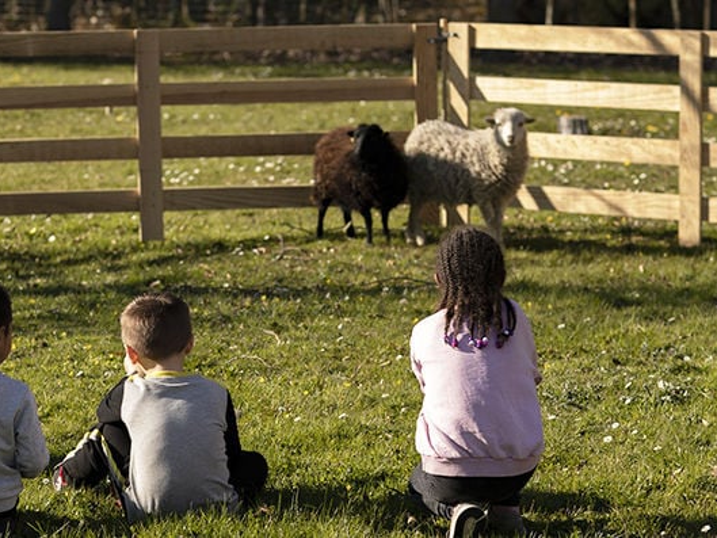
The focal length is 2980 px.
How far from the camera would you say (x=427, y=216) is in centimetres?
2550

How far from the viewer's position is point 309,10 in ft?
227

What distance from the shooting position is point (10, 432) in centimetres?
1053

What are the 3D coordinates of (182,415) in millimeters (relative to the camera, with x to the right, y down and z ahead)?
(-629, 523, 10644)

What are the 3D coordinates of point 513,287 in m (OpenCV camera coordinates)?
(1.05, 0.13, 20.27)

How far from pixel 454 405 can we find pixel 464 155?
486 inches

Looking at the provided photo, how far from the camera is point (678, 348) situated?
16.9 metres

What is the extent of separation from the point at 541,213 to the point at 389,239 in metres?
2.78

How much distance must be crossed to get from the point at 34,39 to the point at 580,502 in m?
13.0

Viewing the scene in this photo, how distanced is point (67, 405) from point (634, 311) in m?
5.20

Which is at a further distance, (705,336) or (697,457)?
(705,336)

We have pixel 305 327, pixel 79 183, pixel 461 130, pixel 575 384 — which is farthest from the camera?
pixel 79 183

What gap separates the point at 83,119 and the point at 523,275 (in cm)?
1858

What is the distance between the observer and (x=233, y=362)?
54.2 feet

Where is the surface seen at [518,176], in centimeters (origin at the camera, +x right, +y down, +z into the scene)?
(122, -70, 2279)

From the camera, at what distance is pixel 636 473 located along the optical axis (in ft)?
41.0

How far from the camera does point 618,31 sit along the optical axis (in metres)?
23.8

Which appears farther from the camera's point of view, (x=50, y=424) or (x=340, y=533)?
(x=50, y=424)

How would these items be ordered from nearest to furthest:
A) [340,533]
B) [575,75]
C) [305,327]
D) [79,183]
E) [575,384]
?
[340,533] → [575,384] → [305,327] → [79,183] → [575,75]

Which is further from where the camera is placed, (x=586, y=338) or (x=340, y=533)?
(x=586, y=338)

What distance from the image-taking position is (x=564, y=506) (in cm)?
1178

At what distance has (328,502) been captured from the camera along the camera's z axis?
11.8 m

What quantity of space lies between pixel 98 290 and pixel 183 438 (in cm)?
958
